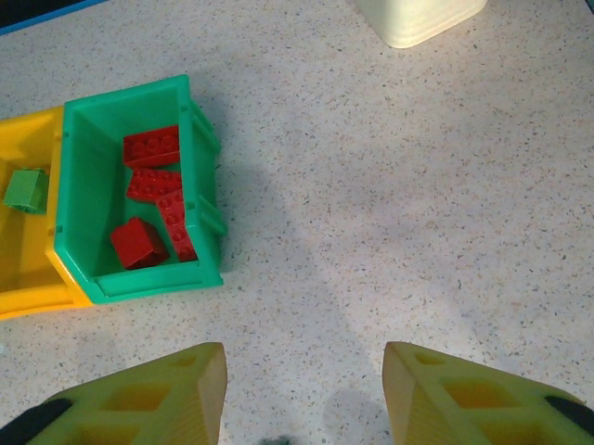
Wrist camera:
Does pushing the gripper 18 cm ahead make its fingertips overshoot the yellow bin seen at column 23, row 232? Return a boolean.
Answer:
False
To avoid a collision with the yellow bin seen at column 23, row 232, should the gripper sidestep left or right?
Answer:
Right.
Which lateral side of the fingertips, as seen in the photo, is the small green plastic brick seen at column 25, row 195 on?
Answer:
Left.
